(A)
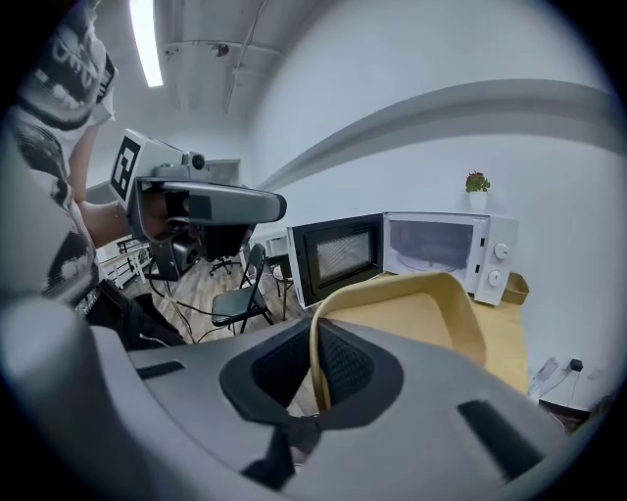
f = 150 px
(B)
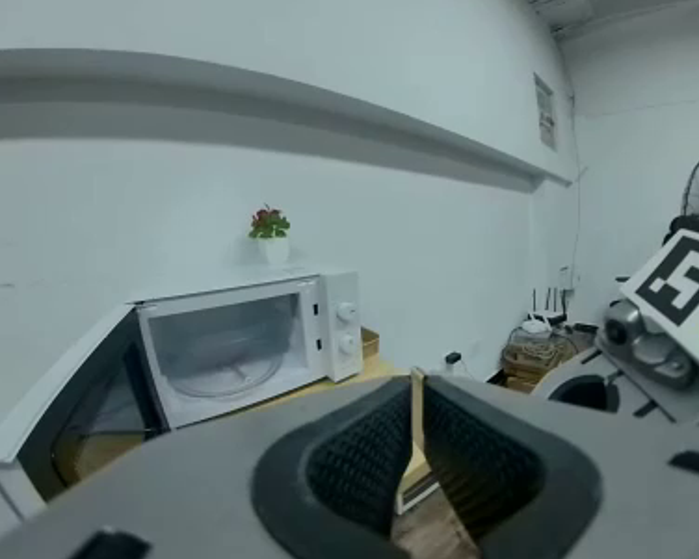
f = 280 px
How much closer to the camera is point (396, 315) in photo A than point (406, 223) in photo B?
100.5 centimeters
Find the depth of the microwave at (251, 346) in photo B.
About 73.6 centimeters
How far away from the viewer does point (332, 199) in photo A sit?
About 120.1 centimeters
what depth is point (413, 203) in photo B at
About 114.8 centimeters
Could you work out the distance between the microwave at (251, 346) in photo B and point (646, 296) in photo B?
About 77.2 centimeters
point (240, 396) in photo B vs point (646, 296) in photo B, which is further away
Point (240, 396) in photo B
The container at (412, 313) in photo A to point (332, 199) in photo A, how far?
About 116.8 centimeters
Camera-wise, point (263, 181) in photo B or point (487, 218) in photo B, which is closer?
Point (263, 181) in photo B
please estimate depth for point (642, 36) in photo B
About 107.8 centimeters
